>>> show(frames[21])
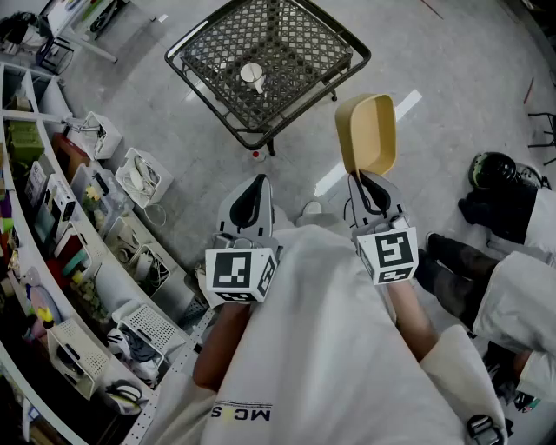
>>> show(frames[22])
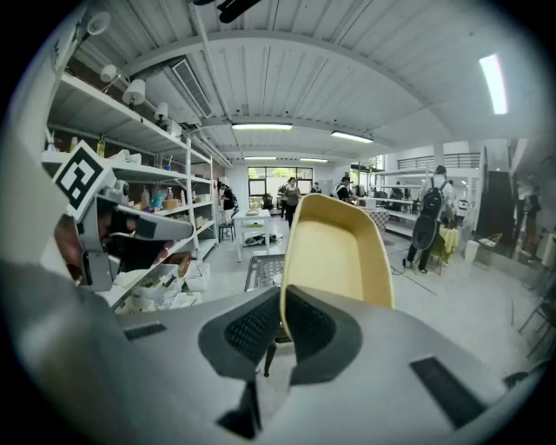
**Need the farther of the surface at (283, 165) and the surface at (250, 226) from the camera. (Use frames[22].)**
The surface at (283, 165).

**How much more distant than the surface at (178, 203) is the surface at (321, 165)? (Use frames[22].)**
Roughly 12.3 feet.

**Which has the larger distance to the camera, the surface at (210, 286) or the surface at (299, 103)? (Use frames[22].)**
The surface at (299, 103).

